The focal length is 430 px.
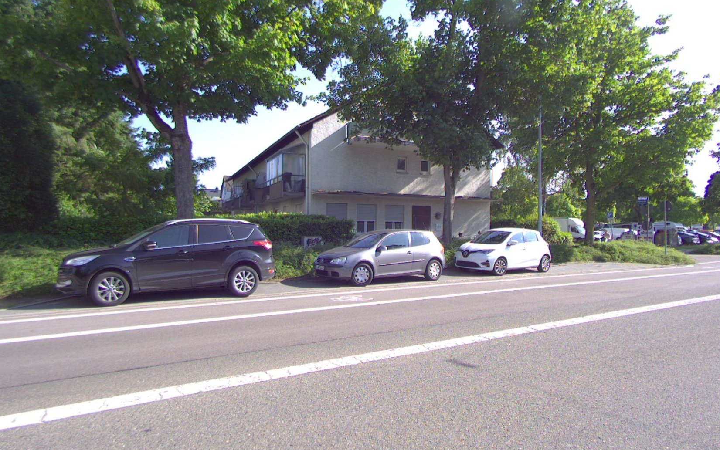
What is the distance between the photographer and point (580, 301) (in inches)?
332

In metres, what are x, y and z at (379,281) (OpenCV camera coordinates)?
(0.54, 1.51, 11.99)

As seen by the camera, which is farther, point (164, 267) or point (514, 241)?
point (514, 241)

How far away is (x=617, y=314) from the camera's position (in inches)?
287

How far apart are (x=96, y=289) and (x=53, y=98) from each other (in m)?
6.32

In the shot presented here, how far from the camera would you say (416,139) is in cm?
1580

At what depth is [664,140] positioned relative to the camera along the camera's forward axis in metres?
19.6

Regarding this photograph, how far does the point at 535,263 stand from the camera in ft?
52.8

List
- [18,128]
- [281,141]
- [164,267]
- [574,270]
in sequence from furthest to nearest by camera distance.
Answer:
[281,141] > [574,270] > [18,128] > [164,267]

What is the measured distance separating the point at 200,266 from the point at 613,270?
1425 cm

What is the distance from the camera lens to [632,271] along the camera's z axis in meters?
15.2

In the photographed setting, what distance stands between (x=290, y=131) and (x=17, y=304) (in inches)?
712

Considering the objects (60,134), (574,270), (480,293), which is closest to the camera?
(480,293)

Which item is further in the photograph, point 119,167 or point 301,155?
point 301,155

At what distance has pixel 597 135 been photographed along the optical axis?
1976cm

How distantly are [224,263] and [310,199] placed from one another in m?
13.7

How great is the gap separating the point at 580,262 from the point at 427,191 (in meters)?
9.75

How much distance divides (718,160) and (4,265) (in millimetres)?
44942

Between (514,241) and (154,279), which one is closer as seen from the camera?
(154,279)

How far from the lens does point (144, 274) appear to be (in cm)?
862

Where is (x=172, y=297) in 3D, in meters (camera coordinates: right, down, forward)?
(-4.02, 1.49, 9.06)

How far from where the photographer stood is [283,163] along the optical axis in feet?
89.8

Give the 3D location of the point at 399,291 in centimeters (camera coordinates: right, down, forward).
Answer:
(93, 150, 1012)
